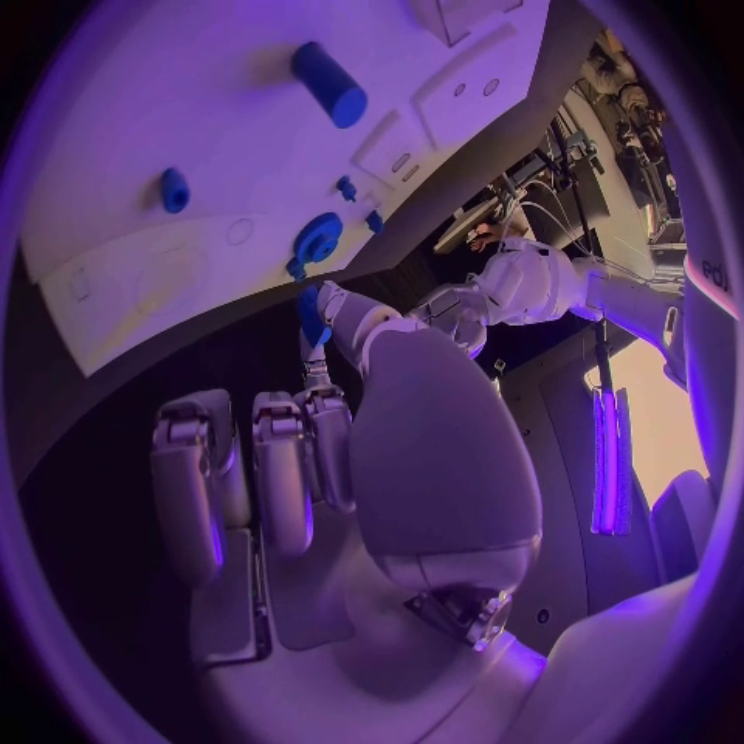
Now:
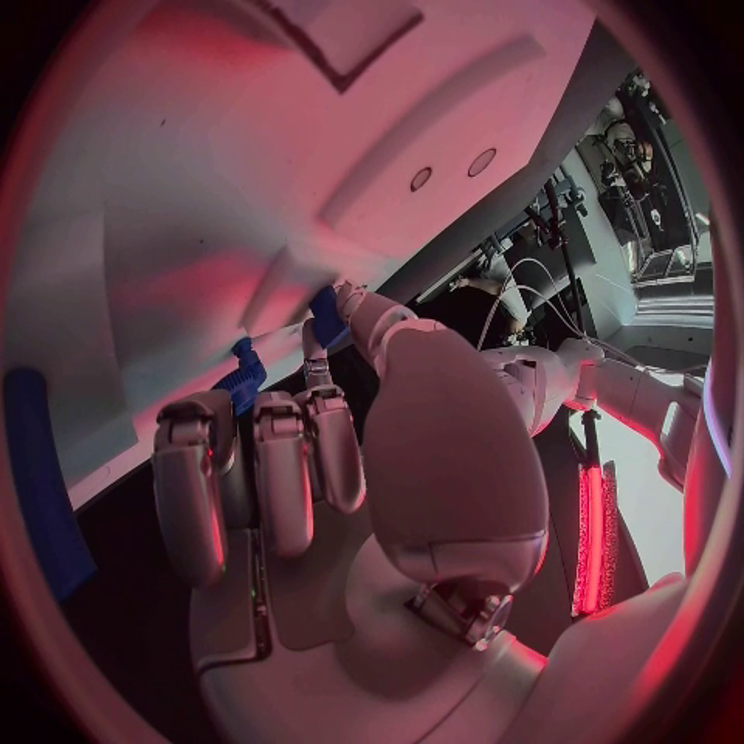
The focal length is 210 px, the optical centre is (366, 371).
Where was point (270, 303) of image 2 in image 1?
[380, 139]
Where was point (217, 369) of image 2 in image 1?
[322, 197]
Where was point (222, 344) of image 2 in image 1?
[339, 167]
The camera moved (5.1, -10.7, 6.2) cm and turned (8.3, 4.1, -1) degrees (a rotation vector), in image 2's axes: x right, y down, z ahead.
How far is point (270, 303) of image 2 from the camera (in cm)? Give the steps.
In image 1: (380, 139)
Lens distortion: too large to triangulate
Estimated depth ≈ 9.4 cm
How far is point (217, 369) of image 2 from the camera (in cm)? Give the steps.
In image 1: (322, 197)
Lens distortion: too large to triangulate
Estimated depth ≈ 12.5 cm
